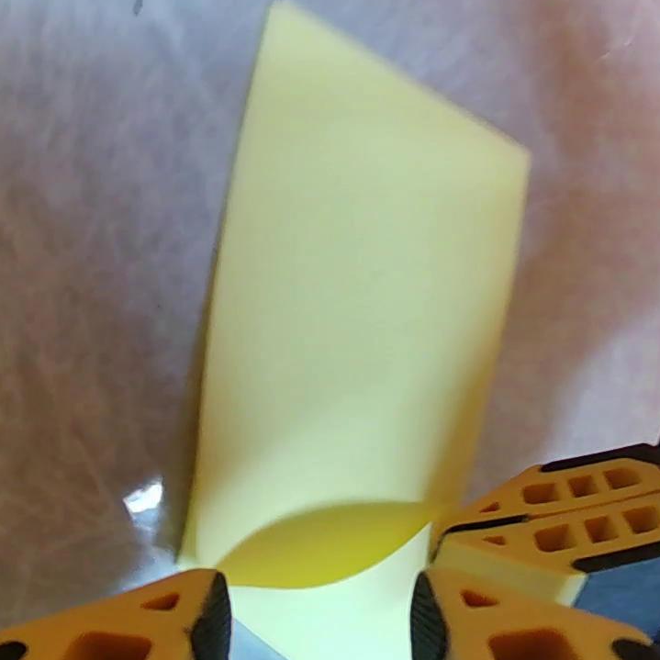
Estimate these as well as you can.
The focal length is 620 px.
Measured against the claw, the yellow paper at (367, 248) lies right.
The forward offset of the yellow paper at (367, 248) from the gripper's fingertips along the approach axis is 2 inches.
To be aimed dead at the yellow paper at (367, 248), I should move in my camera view up.
